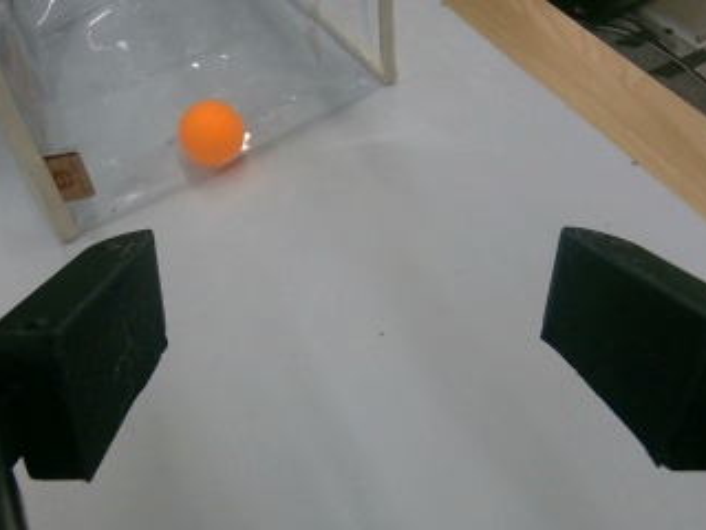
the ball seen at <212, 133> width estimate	3.9 cm
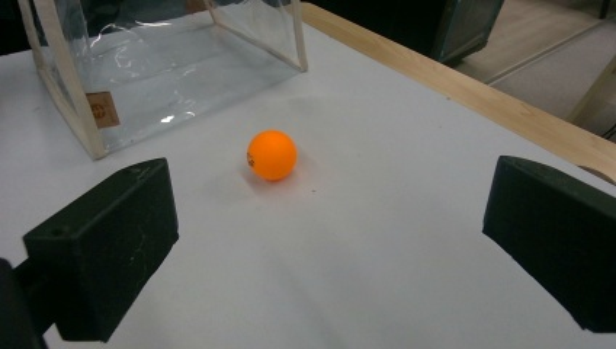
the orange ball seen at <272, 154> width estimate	3.9 cm
